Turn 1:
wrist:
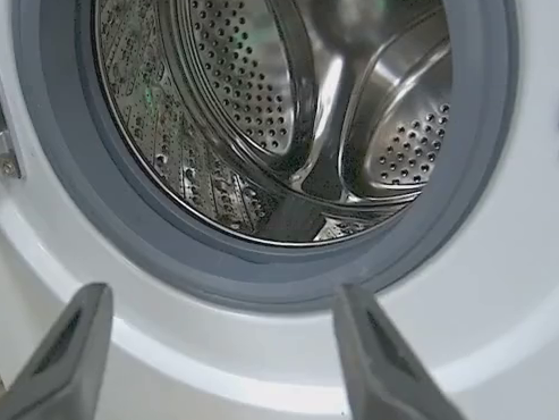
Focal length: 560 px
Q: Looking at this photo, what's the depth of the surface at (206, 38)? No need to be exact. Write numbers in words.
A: Seven hundred twenty-eight millimetres.
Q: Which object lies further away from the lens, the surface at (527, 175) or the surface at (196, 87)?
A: The surface at (196, 87).
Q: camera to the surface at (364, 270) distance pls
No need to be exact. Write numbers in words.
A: Three hundred seventy-two millimetres.
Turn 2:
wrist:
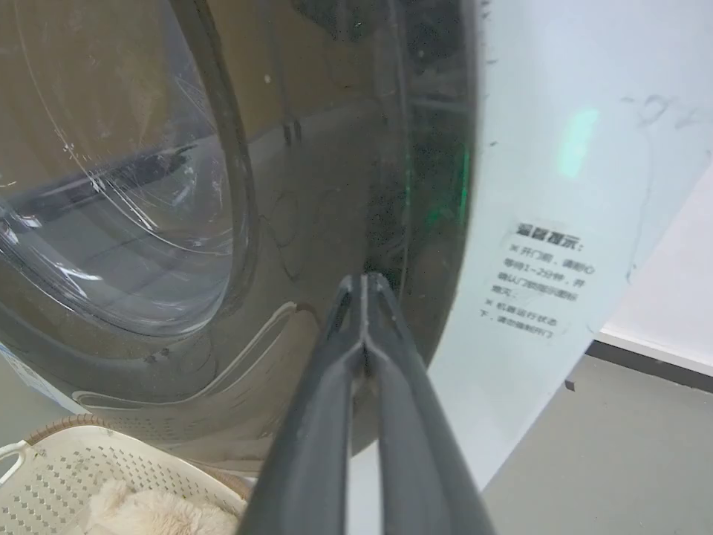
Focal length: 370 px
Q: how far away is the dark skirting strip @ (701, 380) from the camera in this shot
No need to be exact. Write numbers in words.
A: Six hundred ninety-five millimetres.
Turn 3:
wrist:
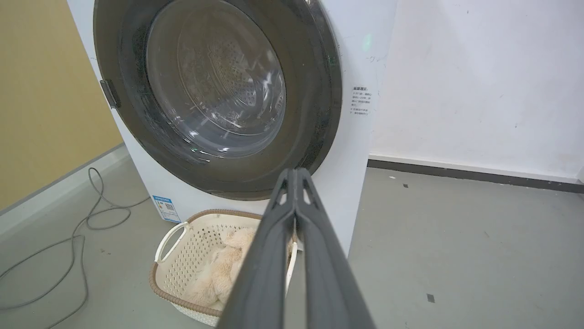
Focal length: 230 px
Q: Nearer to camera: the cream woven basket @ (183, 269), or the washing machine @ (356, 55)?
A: The washing machine.
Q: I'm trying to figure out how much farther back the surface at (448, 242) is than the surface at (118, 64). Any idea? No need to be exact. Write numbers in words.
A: Two hundred fifty-five millimetres.
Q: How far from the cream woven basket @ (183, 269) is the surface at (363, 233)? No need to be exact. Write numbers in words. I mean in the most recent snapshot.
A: Five hundred thirty-eight millimetres.
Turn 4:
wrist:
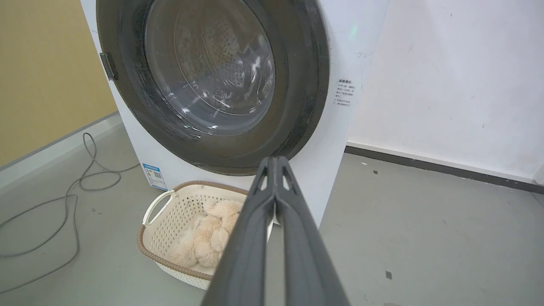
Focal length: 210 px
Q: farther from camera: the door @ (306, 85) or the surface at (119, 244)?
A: The surface at (119, 244).
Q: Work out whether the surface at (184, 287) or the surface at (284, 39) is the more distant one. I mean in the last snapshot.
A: The surface at (184, 287).
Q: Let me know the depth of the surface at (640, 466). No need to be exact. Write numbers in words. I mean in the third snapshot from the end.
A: Five hundred ninety millimetres.
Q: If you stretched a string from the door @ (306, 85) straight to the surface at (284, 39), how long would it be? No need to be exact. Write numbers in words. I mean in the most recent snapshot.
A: Seventy-nine millimetres.
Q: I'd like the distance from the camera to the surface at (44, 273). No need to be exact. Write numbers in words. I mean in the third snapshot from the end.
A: Two hundred ninety-five millimetres.
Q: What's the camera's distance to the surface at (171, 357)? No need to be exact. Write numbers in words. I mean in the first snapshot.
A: Four hundred seventy-eight millimetres.
